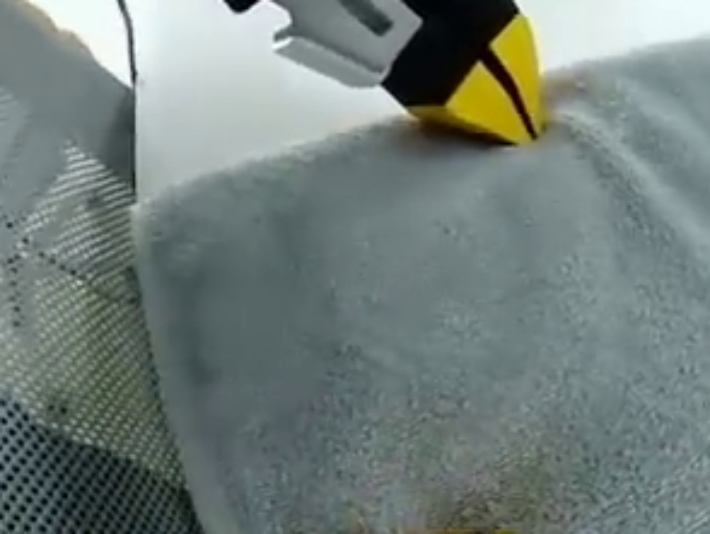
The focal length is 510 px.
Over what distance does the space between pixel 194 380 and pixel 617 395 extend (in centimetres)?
11.9

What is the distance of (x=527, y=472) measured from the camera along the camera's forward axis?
0.374 ft

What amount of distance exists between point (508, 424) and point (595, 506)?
3.1cm

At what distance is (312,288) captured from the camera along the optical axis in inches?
5.95

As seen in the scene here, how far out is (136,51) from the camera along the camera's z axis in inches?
11.04

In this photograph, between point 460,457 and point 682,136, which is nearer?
point 460,457

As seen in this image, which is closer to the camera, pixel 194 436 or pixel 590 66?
pixel 194 436

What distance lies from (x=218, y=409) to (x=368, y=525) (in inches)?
2.08

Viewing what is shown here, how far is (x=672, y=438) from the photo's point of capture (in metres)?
0.109

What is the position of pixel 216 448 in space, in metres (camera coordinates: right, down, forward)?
(-0.040, 0.049, 0.132)

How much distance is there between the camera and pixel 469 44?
150 mm

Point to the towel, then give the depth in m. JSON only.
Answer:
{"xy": [629, 327], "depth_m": 0.126}

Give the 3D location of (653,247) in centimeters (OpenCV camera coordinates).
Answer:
(9.0, -0.7, 13.7)

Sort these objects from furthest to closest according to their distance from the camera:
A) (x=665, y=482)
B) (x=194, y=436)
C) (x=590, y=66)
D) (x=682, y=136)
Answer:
(x=590, y=66), (x=682, y=136), (x=194, y=436), (x=665, y=482)

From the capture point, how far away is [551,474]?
112 mm

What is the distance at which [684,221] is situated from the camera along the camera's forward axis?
141mm

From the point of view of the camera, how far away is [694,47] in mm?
191

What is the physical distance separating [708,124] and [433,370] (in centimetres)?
14.7
